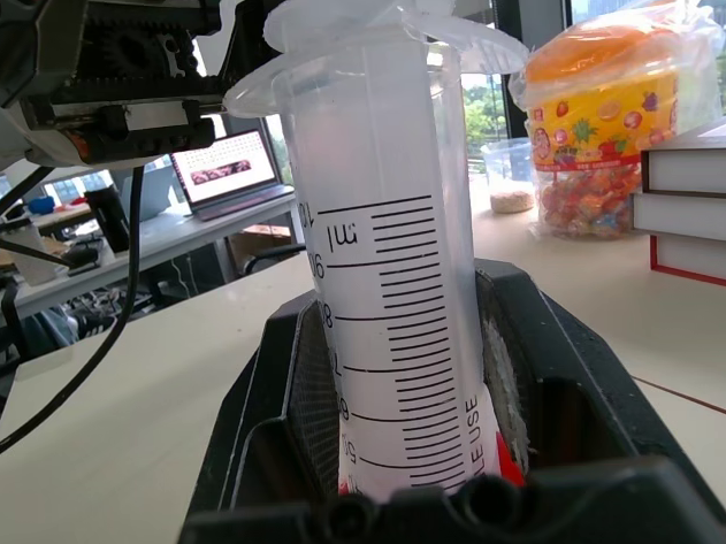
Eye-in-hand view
How far off is the surface at (x=573, y=192) from whoever took this picture in centimeters? Number only. 46.2
Tell me the distance between the camera and the surface at (x=656, y=36). I need it in centimeters. Number only. 39.3
distance camera the surface at (x=406, y=133)
I need it in centimeters. Number only. 7.4
Let me know the depth of the surface at (x=382, y=159). I need it in centimeters. Number only. 7.4
Q: distance between the surface at (x=656, y=36) and the surface at (x=382, y=159) in centimeters? Number only. 44.8
What distance is the surface at (x=495, y=280) from the camera at in centimeters? Number only. 7.7
